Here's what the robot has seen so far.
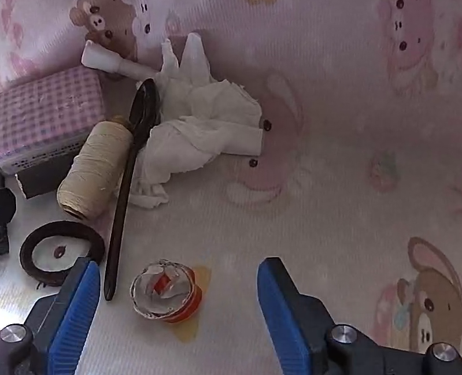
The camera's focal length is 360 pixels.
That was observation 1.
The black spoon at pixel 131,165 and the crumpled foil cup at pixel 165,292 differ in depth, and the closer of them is the crumpled foil cup.
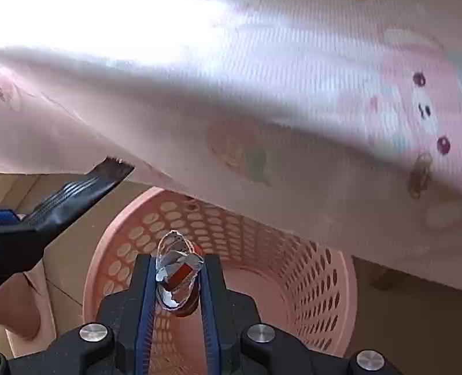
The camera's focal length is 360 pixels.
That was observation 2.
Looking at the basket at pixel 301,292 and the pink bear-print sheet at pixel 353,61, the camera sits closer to the pink bear-print sheet.
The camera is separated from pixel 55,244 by 554 mm.
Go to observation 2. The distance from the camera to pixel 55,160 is 241 mm.
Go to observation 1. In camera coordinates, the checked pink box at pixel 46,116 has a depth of 180 mm.
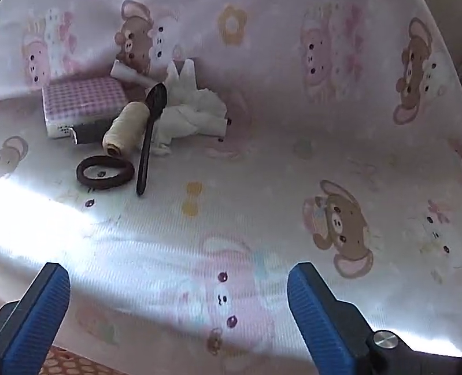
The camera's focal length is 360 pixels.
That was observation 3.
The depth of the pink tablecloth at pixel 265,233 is 229 mm.
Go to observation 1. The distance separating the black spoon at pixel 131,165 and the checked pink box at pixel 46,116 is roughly 65 mm.
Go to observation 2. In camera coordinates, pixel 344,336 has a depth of 264 mm.
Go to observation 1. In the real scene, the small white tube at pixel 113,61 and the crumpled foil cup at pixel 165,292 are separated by 139 mm, point to point.
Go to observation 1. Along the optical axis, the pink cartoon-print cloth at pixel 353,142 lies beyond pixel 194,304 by 62 mm.
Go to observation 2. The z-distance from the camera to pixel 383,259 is 134 mm.
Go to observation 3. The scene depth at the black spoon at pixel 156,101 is 286 mm.
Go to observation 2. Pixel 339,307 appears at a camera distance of 294 mm.
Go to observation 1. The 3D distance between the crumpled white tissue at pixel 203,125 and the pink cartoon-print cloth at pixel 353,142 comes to 89 mm.
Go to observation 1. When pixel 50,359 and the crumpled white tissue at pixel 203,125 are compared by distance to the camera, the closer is pixel 50,359.
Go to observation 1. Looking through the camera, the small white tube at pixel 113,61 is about 196 mm away.
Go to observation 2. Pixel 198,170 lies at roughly 150 mm from the camera.
